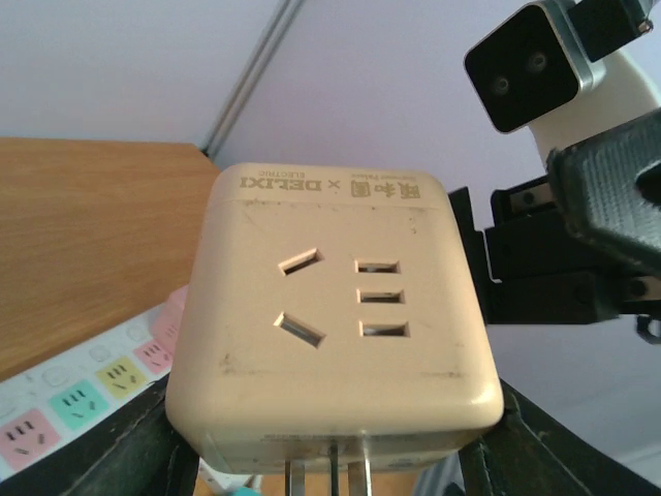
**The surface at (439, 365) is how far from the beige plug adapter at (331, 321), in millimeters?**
About 19 millimeters, straight-line.

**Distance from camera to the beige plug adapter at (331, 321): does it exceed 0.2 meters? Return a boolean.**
false

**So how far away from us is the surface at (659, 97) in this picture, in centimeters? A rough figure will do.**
Roughly 15 centimeters.

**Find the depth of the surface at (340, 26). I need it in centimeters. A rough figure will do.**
I'd estimate 71 centimeters.

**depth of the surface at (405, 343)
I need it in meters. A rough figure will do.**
About 0.07 meters from the camera.

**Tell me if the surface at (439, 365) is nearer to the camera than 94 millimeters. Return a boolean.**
true

